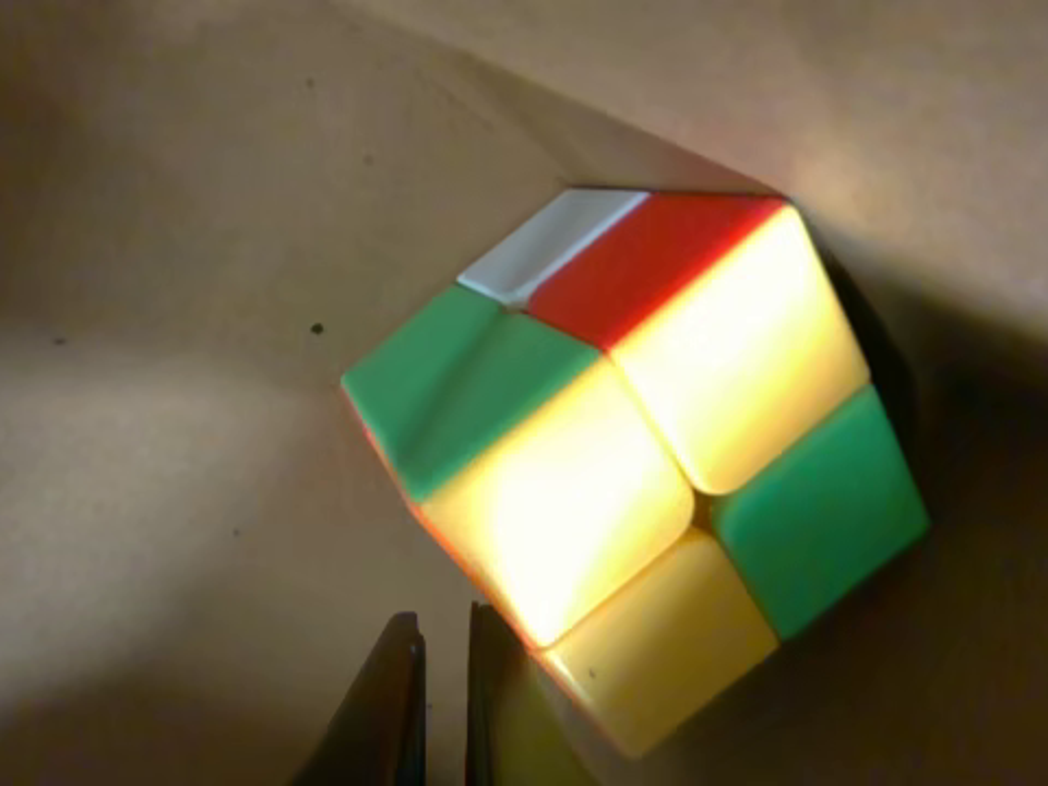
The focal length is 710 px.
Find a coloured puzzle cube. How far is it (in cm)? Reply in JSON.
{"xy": [618, 407], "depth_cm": 9.1}
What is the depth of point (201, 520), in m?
0.119
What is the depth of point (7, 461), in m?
0.108
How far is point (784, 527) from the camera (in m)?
0.104
